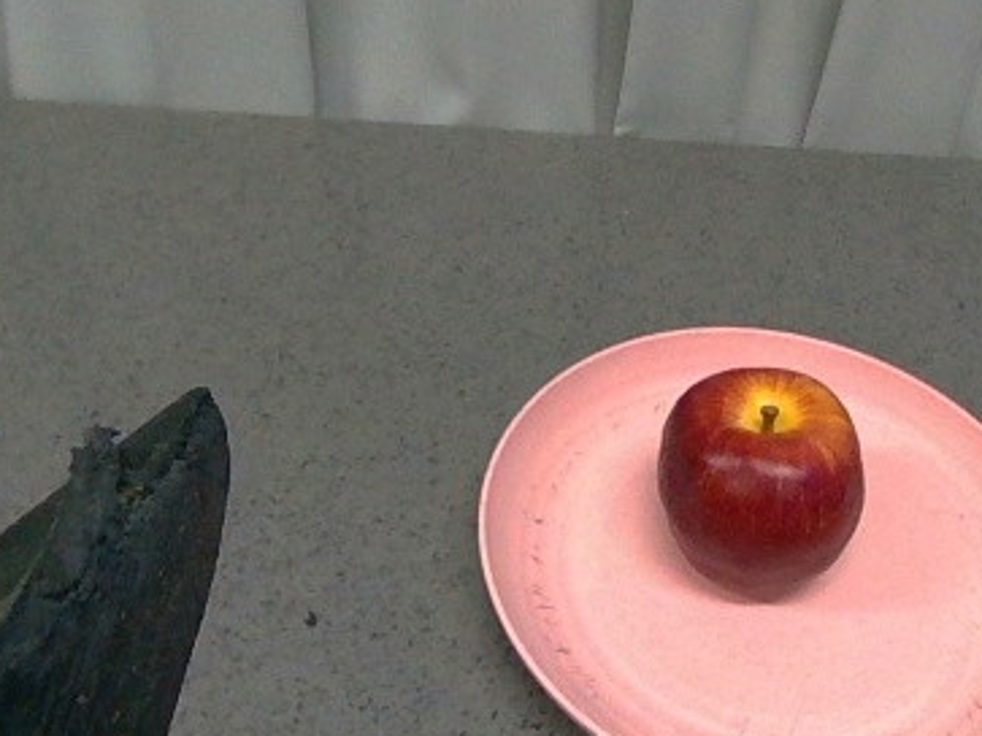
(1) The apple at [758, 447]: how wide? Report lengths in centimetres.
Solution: 7.4 cm
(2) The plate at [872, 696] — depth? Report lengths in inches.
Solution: 15.1 in
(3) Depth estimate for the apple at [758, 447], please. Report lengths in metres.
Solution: 0.383 m
